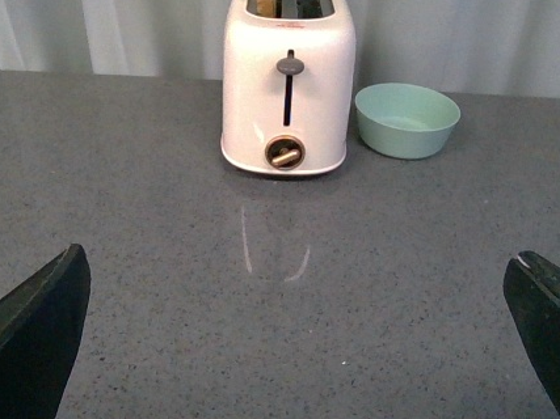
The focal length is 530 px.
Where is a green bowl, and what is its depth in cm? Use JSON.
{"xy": [394, 110], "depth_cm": 66.8}
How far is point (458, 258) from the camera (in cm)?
45.8
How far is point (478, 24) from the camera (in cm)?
71.3
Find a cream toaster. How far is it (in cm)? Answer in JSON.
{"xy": [289, 63], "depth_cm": 45.5}
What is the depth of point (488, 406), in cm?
33.7
